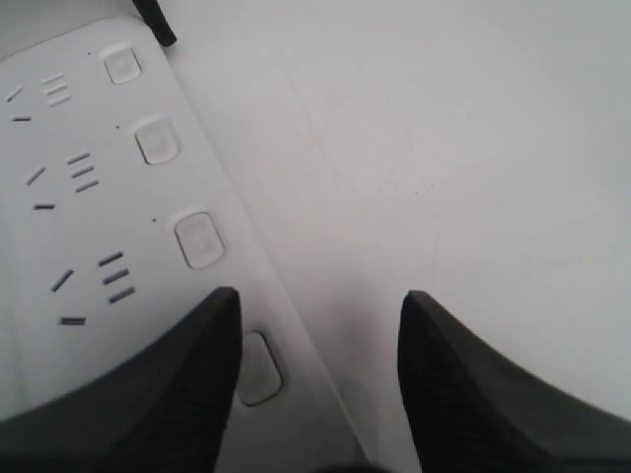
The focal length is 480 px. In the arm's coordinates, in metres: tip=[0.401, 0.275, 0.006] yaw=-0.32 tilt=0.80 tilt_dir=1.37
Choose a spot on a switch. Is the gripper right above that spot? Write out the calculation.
Switch: pixel (258, 368)
Where the gripper would land: (322, 354)
Offset right in the image ~ -0.016 m
Offset up in the image ~ -0.003 m
Image right, in the arm's axes = (cos(yaw), sin(yaw)) = (cos(-0.32), sin(-0.32)) = (0.949, -0.315)
Image up, in the arm's axes = (-sin(yaw), cos(yaw)) = (0.315, 0.949)
Move = offset right * image right + offset up * image up = -0.016 * (0.949, -0.315) + (-0.003) * (0.315, 0.949) = (-0.016, 0.002) m
Target = tip + move = (0.401, 0.275) + (-0.016, 0.002) = (0.385, 0.277) m
Distance to move = sqrt((-0.016)**2 + 0.002**2) = 0.016 m
Lined up (within 0.02 m)? 0.016 < 0.02, so yes
